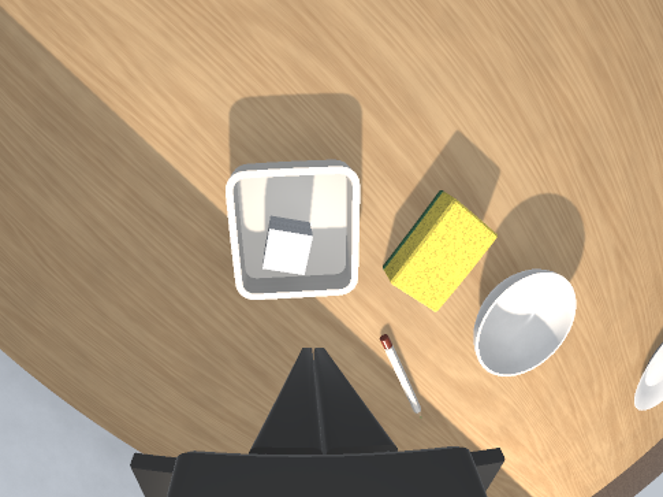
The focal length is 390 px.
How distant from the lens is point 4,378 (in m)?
0.351

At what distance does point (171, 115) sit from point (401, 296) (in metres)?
0.265

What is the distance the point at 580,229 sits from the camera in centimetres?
37.3

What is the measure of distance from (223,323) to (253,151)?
0.550 feet

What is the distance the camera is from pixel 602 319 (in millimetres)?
431

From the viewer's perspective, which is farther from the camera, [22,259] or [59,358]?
[59,358]

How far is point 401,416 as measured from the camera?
0.442m

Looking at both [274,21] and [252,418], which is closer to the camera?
[274,21]

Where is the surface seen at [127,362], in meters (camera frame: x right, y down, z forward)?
(-0.219, 0.121, 0.368)

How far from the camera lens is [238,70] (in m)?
0.280

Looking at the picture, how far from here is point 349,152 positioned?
31.7 cm

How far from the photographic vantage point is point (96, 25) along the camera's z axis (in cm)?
24.5

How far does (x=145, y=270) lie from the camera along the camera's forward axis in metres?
0.332

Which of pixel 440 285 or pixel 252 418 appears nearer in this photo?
pixel 440 285

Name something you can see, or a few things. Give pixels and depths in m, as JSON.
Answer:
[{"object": "tray", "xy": [297, 203], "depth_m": 0.325}, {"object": "pencil", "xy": [401, 373], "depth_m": 0.402}, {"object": "sponge", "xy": [439, 251], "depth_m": 0.324}, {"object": "bowl", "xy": [524, 322], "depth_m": 0.405}, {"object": "cube", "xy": [287, 245], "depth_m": 0.302}]

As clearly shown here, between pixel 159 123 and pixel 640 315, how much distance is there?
2.108 ft

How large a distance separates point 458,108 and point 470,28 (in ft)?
0.243

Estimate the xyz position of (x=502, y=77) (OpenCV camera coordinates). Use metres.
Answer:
(0.154, -0.153, 0.305)
